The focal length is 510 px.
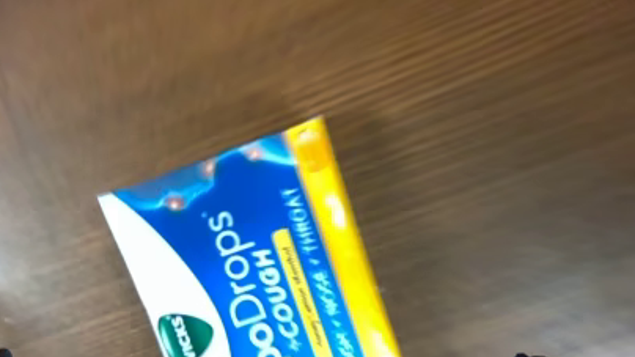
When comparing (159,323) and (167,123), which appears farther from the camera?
(167,123)

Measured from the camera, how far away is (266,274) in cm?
16.6

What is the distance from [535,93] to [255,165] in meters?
0.11

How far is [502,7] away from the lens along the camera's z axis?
202 millimetres

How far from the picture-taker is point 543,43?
203mm

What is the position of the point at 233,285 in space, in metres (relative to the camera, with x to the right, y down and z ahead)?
(-0.028, 0.035, 0.165)

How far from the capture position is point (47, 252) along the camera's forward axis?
198mm

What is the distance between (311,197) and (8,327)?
5.53 inches

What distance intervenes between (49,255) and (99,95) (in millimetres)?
68

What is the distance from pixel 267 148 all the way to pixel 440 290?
0.09 m

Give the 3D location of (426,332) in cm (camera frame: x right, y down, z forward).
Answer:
(4.3, 6.1, 20.5)

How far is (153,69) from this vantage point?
0.648ft

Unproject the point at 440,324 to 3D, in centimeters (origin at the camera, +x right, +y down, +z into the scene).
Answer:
(4.8, 5.8, 20.5)

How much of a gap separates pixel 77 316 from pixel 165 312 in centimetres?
6.0

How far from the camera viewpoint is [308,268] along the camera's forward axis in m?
0.17

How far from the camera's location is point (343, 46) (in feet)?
0.66

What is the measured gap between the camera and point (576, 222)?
0.674ft

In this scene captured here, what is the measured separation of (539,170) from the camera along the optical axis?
204mm

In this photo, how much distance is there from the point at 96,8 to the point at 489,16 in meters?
0.15

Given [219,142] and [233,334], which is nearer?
[233,334]

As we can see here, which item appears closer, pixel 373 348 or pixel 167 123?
pixel 373 348
